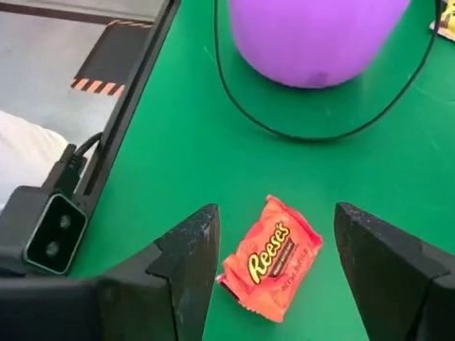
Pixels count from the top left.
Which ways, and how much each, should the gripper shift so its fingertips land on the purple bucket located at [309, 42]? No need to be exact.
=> 2 in to the right / 3 in up / 6 in forward.
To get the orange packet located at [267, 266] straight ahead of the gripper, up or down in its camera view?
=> Down.
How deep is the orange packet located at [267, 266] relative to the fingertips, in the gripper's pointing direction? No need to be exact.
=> 3 in.
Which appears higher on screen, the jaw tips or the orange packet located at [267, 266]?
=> The jaw tips.
